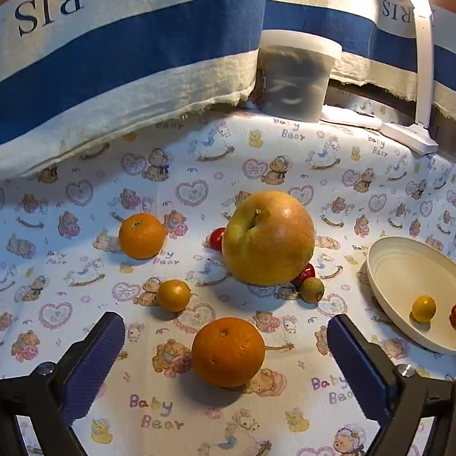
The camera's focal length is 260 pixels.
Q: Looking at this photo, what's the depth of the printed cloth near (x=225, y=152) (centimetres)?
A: 25.7 cm
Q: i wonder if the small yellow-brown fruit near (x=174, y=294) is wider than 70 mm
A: no
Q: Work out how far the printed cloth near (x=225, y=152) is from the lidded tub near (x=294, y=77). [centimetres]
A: 12.1 cm
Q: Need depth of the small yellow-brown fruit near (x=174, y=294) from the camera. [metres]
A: 0.204 m
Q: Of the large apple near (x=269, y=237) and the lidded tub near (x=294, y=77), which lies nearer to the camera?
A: the large apple
